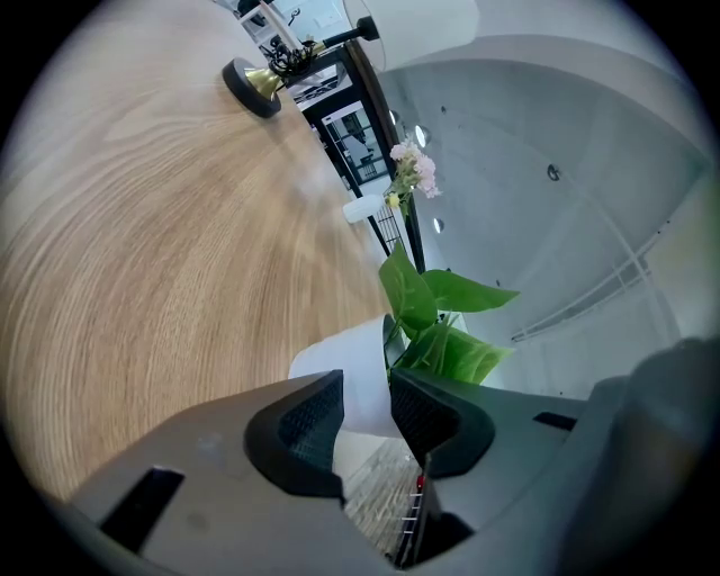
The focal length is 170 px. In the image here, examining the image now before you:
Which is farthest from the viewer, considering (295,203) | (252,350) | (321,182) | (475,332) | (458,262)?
(458,262)

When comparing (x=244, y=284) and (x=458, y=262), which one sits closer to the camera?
(x=244, y=284)

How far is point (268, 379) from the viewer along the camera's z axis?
4.78 inches

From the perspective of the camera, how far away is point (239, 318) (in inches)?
4.52

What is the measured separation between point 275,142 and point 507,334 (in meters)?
5.629

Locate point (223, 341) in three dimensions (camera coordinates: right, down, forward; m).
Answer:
(-0.098, 0.038, 0.097)

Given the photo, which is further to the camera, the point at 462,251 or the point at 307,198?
the point at 462,251

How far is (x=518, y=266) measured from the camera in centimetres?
299.1

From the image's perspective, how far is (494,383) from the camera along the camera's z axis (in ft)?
11.909

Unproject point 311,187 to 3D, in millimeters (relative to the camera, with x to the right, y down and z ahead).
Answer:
(-104, -202, 307)

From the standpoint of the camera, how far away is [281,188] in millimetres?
211

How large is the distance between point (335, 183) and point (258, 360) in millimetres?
534

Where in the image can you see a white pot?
(362,376)

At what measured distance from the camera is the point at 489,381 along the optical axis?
3709 mm

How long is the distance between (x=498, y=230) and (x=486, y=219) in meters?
0.490

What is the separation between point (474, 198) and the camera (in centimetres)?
365.0

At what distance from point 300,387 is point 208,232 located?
13.3 centimetres

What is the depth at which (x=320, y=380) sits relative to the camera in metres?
0.082
